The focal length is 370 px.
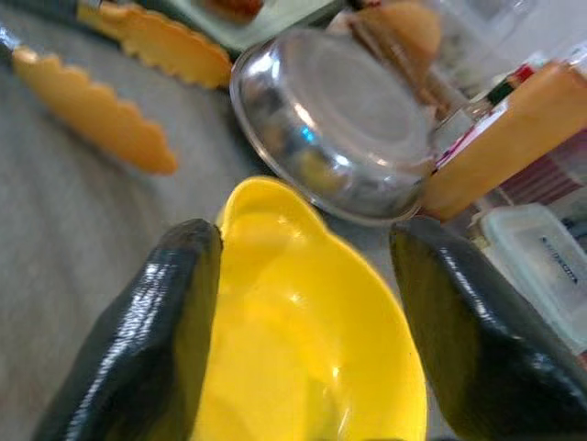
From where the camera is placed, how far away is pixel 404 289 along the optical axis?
9.5 centimetres

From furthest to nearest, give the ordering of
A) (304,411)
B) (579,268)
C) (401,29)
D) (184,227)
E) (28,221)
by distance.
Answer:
1. (401,29)
2. (579,268)
3. (304,411)
4. (28,221)
5. (184,227)

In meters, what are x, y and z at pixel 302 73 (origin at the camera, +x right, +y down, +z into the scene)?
(0.006, -0.088, 0.234)

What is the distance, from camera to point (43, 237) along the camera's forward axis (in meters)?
0.15

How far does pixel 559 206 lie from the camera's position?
0.36m

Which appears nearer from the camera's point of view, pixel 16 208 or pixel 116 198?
pixel 16 208

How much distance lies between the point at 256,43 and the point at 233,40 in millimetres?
17

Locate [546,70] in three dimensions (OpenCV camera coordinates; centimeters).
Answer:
(16.7, -9.4, 24.3)

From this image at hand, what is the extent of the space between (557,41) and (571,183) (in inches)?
9.89

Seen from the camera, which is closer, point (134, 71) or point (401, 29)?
point (134, 71)

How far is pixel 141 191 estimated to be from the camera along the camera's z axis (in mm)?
181

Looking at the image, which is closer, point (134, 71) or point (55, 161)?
point (55, 161)

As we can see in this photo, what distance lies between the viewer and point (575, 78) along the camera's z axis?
0.764 feet

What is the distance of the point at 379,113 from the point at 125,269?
0.18 meters

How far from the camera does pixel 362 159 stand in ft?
0.73

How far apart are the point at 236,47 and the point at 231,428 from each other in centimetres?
23.3

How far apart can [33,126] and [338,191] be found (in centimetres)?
15.6

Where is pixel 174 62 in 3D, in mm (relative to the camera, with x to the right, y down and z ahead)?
(-74, -95, 232)

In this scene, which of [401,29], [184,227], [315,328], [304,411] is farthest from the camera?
[401,29]

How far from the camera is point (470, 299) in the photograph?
6.1cm

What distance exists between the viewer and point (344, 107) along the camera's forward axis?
23.4cm

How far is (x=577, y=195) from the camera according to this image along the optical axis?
1.152 ft

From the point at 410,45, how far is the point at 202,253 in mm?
337
